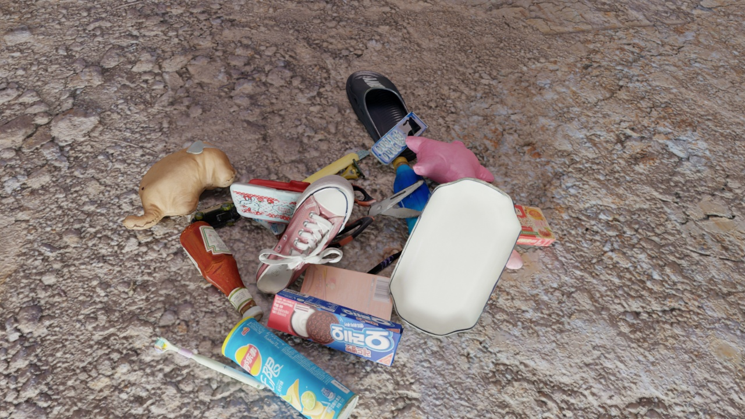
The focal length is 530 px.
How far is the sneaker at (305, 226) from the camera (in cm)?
85.3
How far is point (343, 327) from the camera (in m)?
0.812
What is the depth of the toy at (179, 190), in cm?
99.2
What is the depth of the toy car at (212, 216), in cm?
98.0
